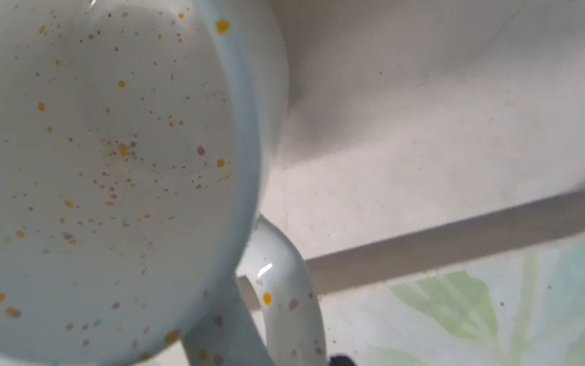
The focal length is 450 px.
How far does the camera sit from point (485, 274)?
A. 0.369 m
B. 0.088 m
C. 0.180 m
C.
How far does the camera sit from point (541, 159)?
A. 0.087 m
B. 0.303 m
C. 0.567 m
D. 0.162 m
D.
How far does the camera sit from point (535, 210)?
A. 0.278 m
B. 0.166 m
B.
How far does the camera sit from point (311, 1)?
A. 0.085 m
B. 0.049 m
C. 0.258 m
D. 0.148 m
D.
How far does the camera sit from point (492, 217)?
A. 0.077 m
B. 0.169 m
B.
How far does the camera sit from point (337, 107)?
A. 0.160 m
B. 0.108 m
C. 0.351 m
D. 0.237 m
A.
